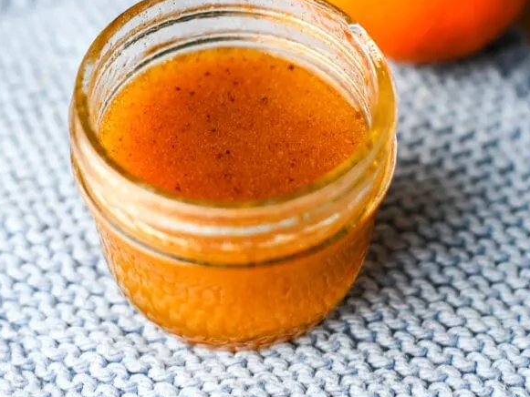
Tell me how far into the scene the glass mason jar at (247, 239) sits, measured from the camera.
14.8 inches
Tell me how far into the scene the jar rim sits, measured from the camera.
14.6 inches
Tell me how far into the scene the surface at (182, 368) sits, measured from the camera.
16.1 inches
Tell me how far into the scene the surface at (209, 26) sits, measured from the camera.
16.9 inches
